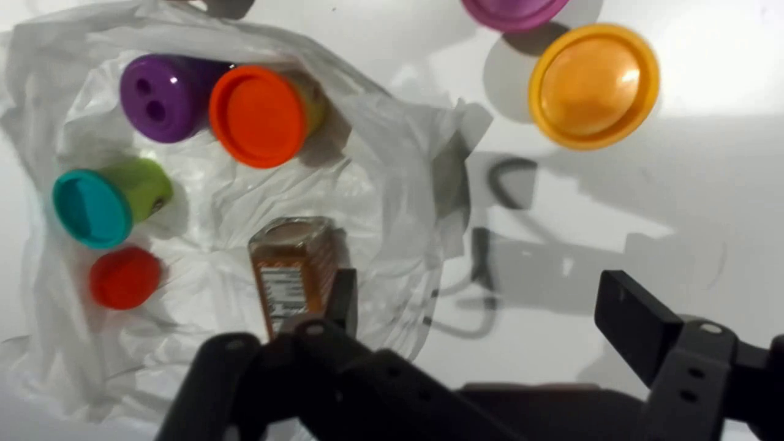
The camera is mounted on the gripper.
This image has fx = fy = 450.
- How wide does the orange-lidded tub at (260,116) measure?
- Approximately 53 mm.
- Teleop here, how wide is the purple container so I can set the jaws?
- Approximately 46 mm.
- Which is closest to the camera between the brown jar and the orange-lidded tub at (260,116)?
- The orange-lidded tub.
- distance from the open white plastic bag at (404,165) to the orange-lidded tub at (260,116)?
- Approximately 78 mm.
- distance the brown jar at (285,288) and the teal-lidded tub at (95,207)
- Approximately 128 mm.
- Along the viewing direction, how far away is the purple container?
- Approximately 234 mm.
